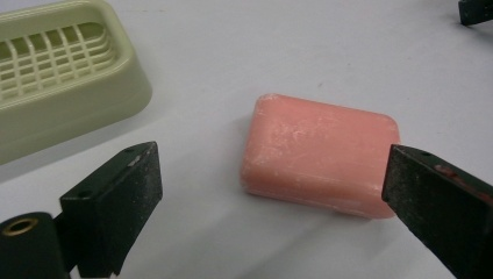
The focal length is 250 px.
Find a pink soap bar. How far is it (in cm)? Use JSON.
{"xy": [315, 157], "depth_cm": 11.8}
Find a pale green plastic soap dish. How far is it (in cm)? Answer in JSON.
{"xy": [76, 87], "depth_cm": 12.7}
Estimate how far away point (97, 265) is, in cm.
6.1
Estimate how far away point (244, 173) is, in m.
0.117
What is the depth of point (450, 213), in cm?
6.5
